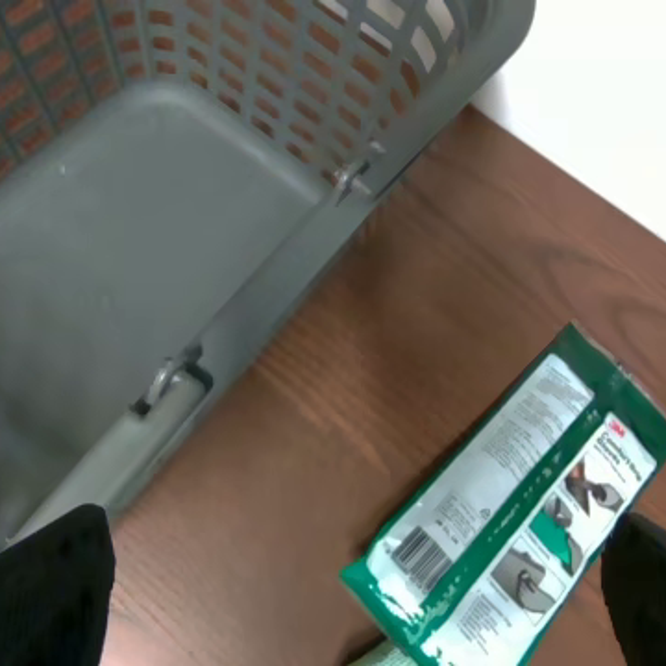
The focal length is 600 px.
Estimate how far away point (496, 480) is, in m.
0.457
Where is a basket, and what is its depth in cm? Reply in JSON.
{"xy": [84, 174], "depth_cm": 48.7}
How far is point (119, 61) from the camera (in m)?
0.477
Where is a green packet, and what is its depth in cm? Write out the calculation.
Location: (468, 570)
Opposite edges: (455, 457), (583, 572)
Size in pixels = sqrt((583 - 455)^2 + (572 - 457)^2) = 172 px
True size ≈ 13.1 cm
Depth = focal length * true size / size in pixels = 600 * 13.1 / 172 = 45.7 cm
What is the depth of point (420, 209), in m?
0.552
